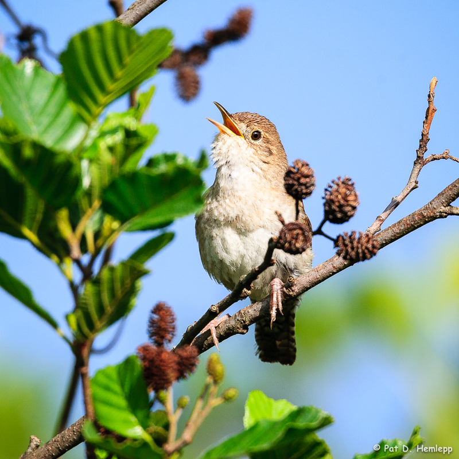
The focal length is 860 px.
To grasp the alder cone seen at x=340, y=201, what opening width is needed, in m?
0.015 meters
Measured side to side, is the cluster of alder cones seen at x=332, y=213 larger than 0.08 meters? Reply YES or NO.
NO
The thin twig seen at x=230, y=298 — real length, in m?
0.066 meters
Please work out how wide the thin twig seen at x=230, y=298 is. (in m)
0.005 meters
Give the 3D distance separating the alder cone seen at x=340, y=201 and the thin twig seen at x=230, y=298. (in m)
0.081 meters
